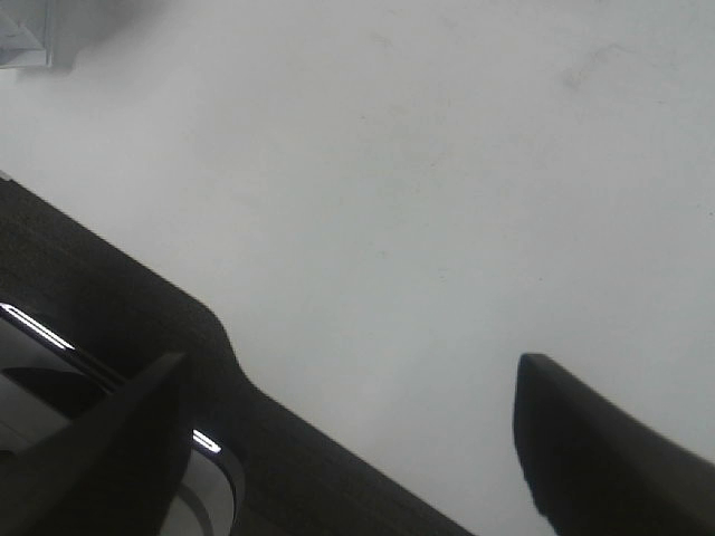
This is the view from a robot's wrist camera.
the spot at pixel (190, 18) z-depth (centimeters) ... 40.3
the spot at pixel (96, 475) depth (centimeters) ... 7.5
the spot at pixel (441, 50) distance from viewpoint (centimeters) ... 41.3
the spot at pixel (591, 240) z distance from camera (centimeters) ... 38.6
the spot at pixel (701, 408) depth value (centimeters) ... 36.7
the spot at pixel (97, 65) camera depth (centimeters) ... 39.1
